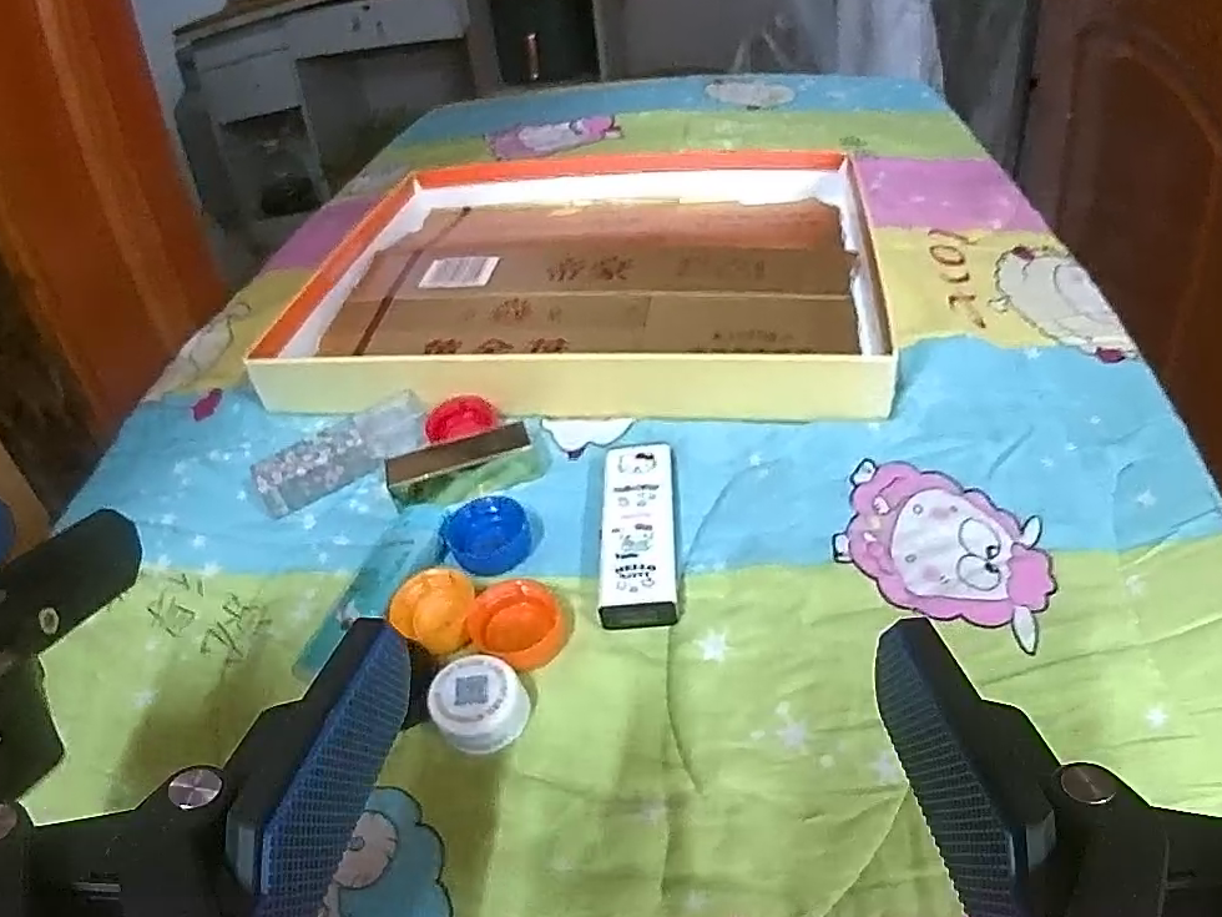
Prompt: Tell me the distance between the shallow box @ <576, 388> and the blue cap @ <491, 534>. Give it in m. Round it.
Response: They're about 0.07 meters apart.

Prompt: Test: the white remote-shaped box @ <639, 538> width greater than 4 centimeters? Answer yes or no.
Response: no

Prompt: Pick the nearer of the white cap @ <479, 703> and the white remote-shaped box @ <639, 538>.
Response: That would be the white cap.

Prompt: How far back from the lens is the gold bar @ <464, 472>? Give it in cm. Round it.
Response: Looks like 29 centimeters.

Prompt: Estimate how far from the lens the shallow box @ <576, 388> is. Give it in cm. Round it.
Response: It's roughly 32 centimeters from the lens.

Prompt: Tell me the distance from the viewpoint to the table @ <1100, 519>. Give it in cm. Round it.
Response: It's about 25 centimeters away.

